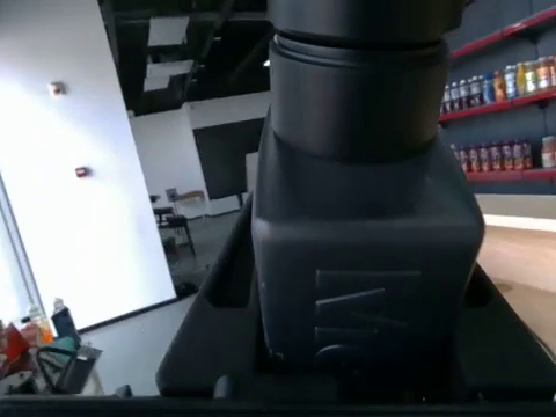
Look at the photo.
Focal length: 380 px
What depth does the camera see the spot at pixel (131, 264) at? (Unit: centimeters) 314.6 centimeters
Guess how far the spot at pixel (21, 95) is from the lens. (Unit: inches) 114.0 inches
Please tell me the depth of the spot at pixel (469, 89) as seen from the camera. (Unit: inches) 76.8 inches
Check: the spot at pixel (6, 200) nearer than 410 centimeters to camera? yes
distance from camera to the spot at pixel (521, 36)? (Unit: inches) 76.9 inches
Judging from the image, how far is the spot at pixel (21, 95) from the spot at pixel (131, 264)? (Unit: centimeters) 146.9 centimeters
